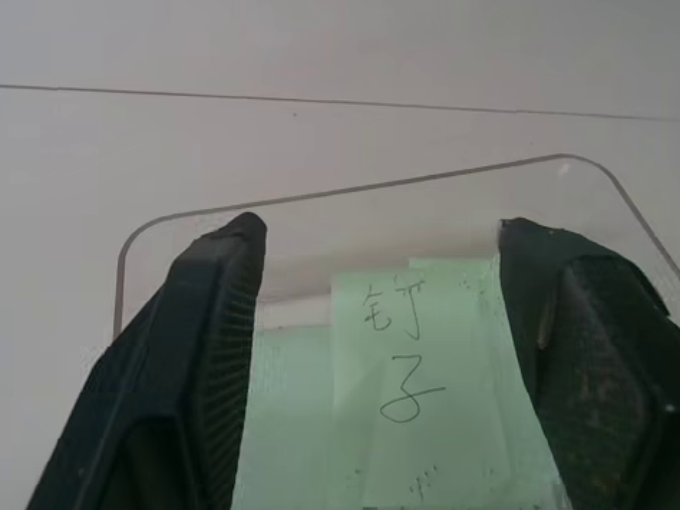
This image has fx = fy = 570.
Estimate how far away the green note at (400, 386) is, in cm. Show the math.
Actual size ~ 5.1 cm
Opposite edges: (334, 388), (492, 385)
Size in pixels = sqrt((492 - 334)**2 + (388 - 385)**2) = 158 px
Distance from the camera = focal length * actual size / size in pixels = 570 * 5.1 / 158 = 18.4 cm
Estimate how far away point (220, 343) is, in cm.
6.8
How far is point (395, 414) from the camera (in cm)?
17.6
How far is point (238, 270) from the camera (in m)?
0.08
